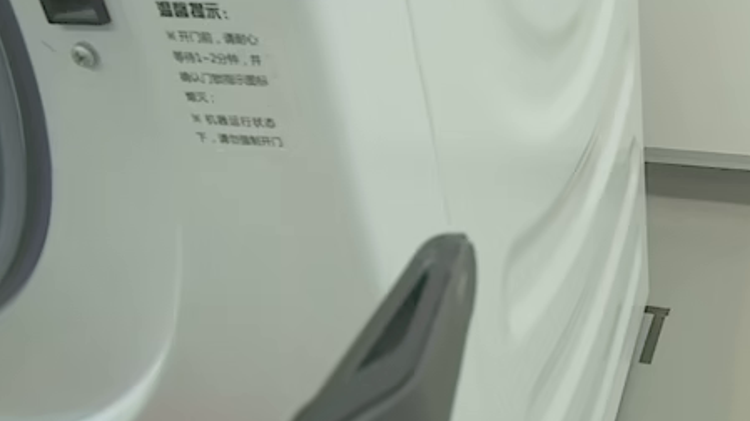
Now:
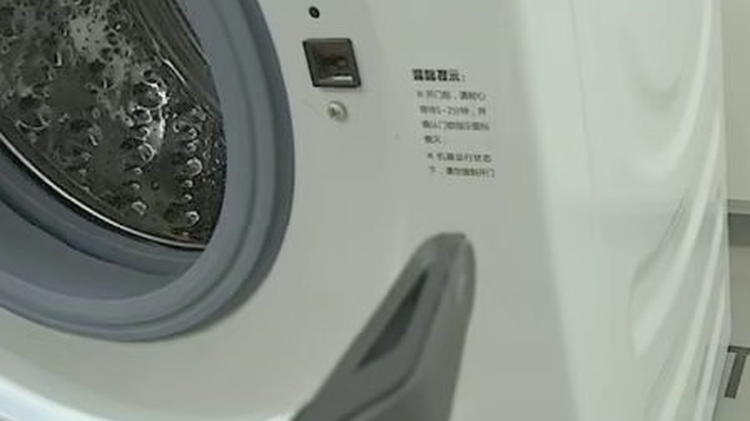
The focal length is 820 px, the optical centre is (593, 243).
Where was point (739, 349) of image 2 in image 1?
[657, 310]
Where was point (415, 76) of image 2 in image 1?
[162, 11]
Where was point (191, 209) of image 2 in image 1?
out of view
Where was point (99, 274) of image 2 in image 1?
out of view
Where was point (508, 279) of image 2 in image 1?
[317, 275]
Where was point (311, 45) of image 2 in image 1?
out of view
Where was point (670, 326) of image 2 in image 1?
[565, 302]
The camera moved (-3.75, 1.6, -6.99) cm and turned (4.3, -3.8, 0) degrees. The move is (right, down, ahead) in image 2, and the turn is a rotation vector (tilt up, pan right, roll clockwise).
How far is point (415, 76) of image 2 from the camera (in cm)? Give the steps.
Same point in image 1: (162, 11)
Lens distortion: small
Without the rotation = (162, 11) rotated by (-4.3, 3.8, 0) degrees = (236, 82)
Parallax in x = 236 - 415 = -179 px
Pixels from centre = 236 - 593 = -357 px
Depth = (focal length * move right - pixels from centre * move ahead) / parallax = (820 * (-3.75) - (-357) * (-6.99)) / (-179) = (-3075 - 2495.43) / (-179) = -5570.43 / (-179) = 31.1 cm
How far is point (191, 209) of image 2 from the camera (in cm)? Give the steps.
Same point in image 1: out of view, so can't triangulate
Estimated depth ≈ 53.5 cm
